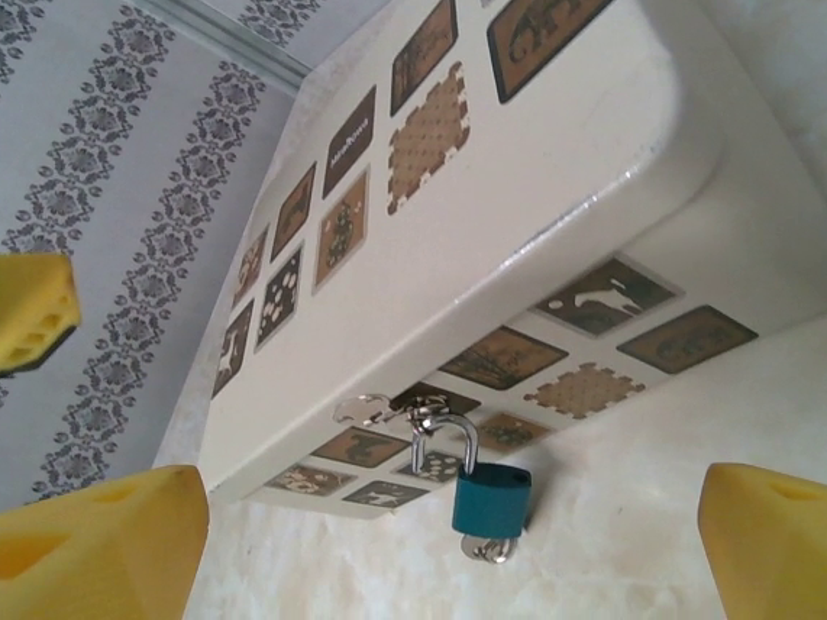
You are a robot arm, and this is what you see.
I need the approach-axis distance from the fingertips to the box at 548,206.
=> 1.7 in
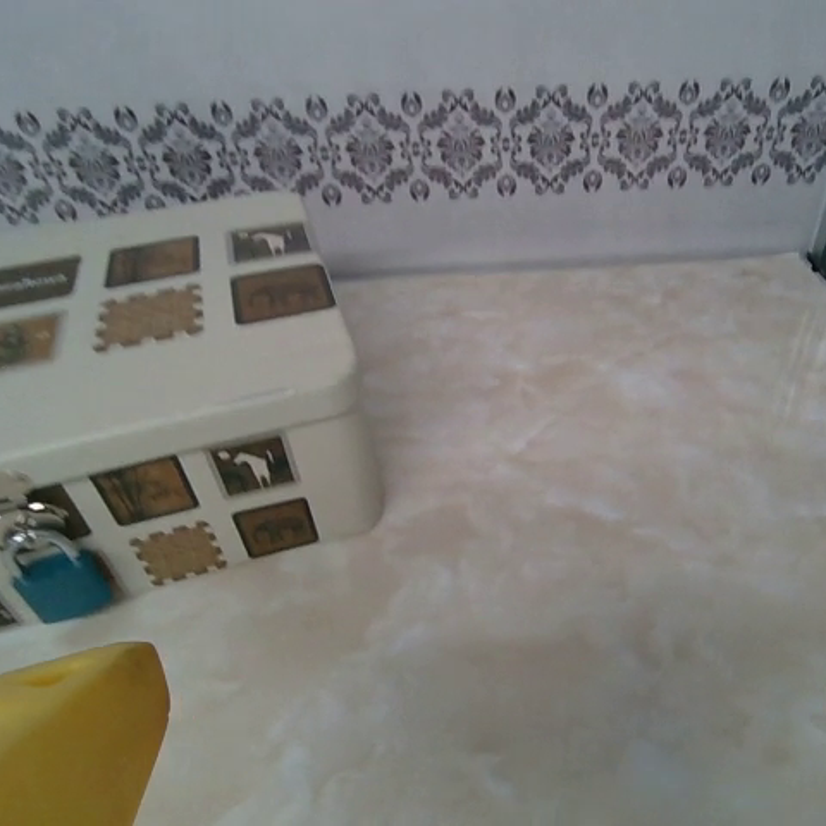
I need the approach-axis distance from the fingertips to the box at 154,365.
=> 6.1 in
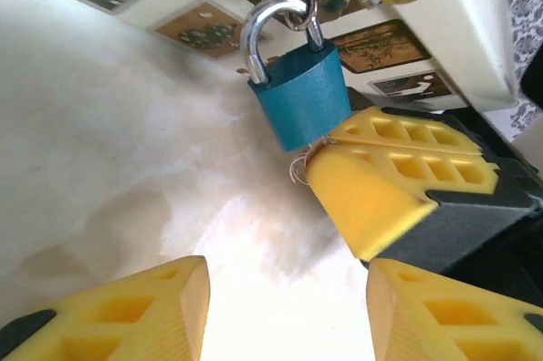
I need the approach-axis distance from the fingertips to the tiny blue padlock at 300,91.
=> 0.8 in
